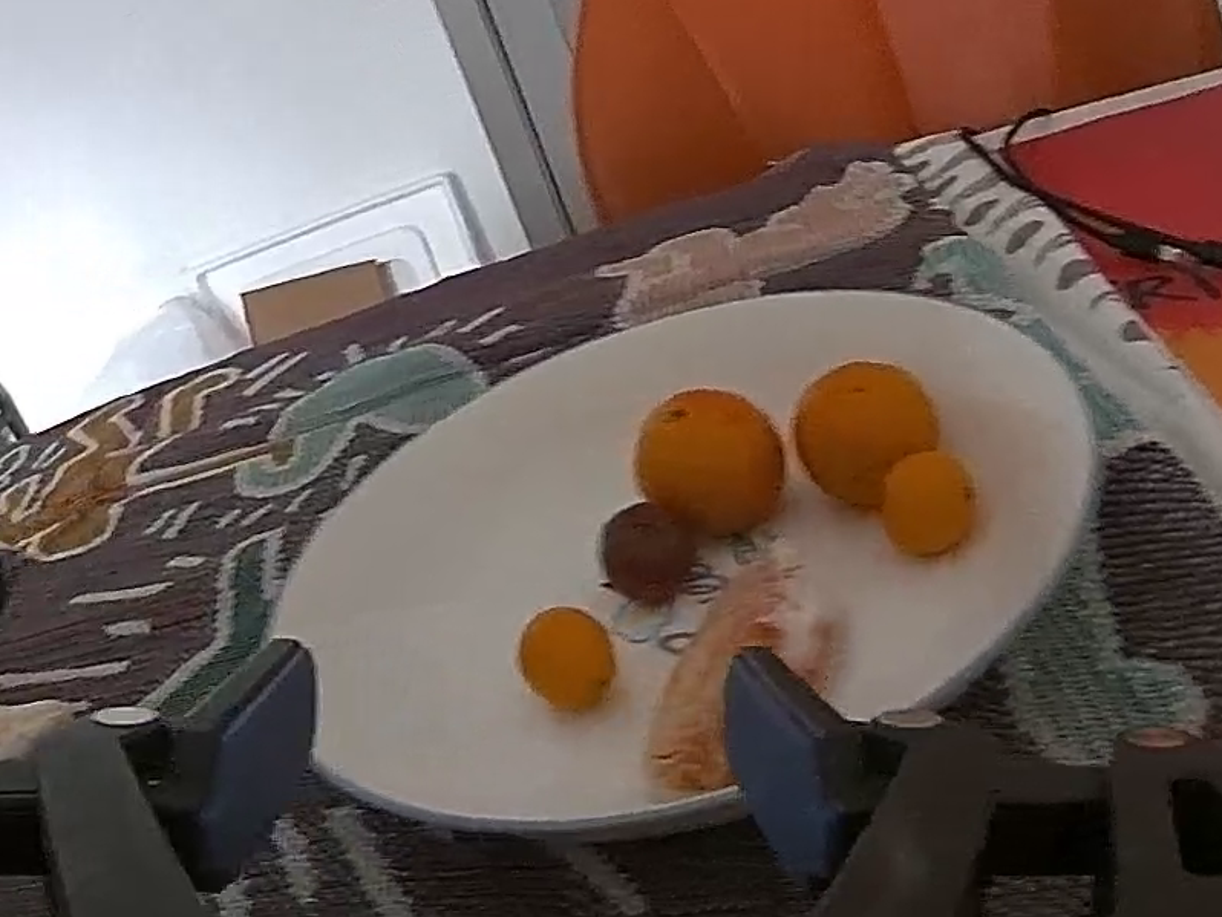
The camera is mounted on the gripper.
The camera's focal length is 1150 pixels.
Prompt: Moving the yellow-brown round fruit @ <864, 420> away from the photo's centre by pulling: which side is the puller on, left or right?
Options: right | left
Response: right

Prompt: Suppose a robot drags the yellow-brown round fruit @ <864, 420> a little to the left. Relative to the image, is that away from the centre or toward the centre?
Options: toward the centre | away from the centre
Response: toward the centre

